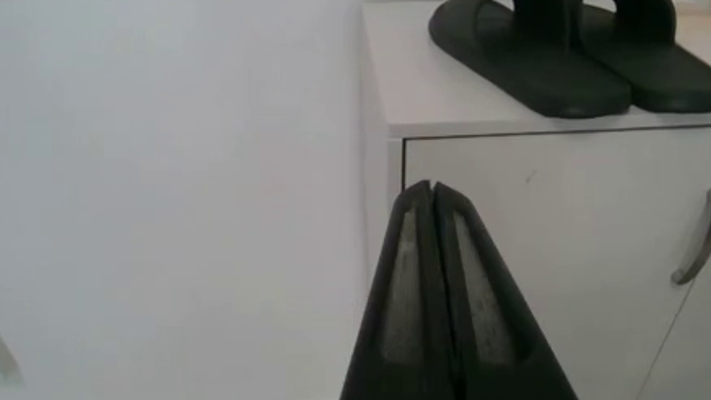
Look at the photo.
Question: Which is farther from the spot the photo was taken from, pixel x=666, y=181 or pixel x=303, y=25?
Answer: pixel x=303, y=25

Question: Ranking pixel x=228, y=293 and pixel x=388, y=111 by distance from the camera, which comes out farther?
Answer: pixel x=228, y=293

Question: How far off is pixel x=690, y=399 from pixel x=633, y=30 (millimeters)?
Answer: 437

